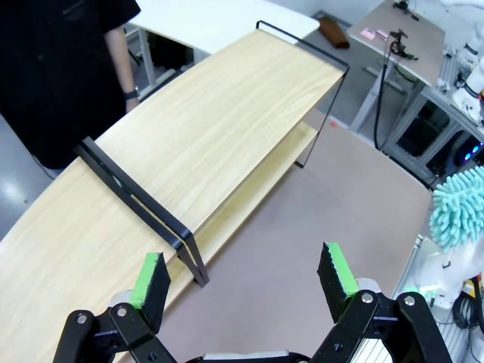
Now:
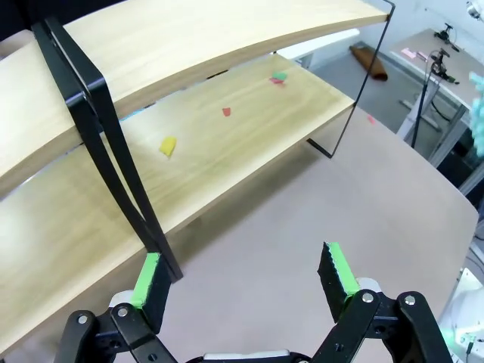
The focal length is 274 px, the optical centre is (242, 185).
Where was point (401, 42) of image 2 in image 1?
[359, 23]
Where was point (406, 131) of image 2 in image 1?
[369, 106]
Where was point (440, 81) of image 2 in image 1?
[399, 60]
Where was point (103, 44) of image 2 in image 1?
[155, 176]
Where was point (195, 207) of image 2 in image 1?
[219, 244]
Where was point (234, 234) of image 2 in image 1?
[239, 243]
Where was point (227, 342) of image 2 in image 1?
[248, 320]
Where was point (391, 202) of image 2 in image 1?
[353, 197]
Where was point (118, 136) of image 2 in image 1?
[194, 246]
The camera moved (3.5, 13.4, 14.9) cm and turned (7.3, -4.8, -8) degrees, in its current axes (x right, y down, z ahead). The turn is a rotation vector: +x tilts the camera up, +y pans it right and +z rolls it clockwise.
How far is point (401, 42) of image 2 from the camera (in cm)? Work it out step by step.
Match in image 1: (359, 23)
Lens distortion: too large to triangulate
Depth by eye ≈ 124.7 cm
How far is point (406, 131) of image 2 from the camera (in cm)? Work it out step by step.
Match in image 1: (369, 106)
Lens distortion: too large to triangulate
Depth by eye ≈ 147.9 cm
